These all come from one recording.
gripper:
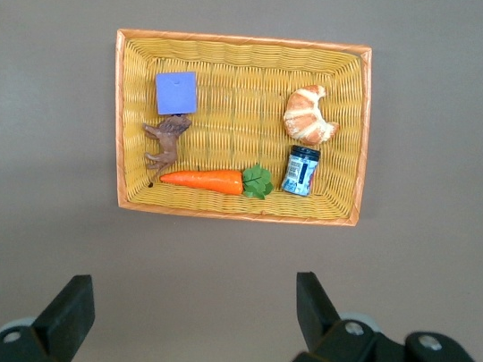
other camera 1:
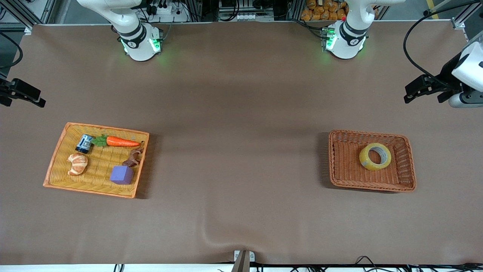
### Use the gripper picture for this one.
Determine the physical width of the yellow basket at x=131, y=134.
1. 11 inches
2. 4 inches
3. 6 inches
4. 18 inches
1

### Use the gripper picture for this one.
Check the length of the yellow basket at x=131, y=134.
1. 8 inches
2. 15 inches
2

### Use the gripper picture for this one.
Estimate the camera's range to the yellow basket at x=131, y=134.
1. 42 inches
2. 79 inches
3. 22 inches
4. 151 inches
3

